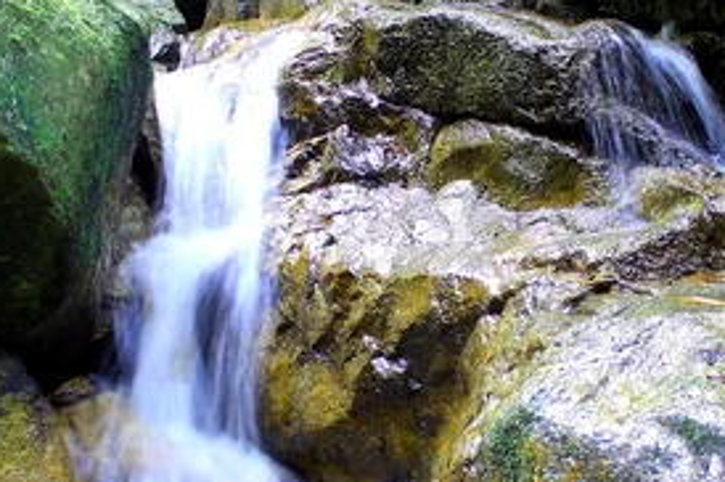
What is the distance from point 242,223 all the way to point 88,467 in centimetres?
145

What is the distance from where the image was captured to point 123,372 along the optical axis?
15.2 feet

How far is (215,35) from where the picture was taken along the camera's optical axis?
721cm

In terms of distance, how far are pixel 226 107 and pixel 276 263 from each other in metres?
1.42

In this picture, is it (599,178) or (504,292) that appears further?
(599,178)

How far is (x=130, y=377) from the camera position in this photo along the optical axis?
4.61m

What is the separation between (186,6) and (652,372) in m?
7.81

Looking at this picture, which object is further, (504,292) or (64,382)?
(64,382)

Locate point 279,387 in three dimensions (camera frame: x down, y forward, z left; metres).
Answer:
(0.59, 4.22, 0.33)

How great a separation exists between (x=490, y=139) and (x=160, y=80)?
7.18 feet

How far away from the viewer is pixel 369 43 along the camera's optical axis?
539 centimetres

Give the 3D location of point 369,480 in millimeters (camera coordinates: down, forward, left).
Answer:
(903, 3975, -25)

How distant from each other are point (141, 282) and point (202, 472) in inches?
42.1

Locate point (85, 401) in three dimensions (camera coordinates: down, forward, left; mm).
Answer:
(678, 4464, 1170)

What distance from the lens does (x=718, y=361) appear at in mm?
2674

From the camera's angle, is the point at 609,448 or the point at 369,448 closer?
the point at 609,448

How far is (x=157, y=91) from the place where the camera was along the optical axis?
594 centimetres

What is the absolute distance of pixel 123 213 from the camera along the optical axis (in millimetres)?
4934

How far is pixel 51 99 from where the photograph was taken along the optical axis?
11.6 ft

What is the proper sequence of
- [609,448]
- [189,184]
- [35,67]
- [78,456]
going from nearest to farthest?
1. [609,448]
2. [35,67]
3. [78,456]
4. [189,184]

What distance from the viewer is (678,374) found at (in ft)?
8.73

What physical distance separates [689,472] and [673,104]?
2.99m

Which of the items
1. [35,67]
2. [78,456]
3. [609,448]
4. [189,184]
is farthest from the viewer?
[189,184]
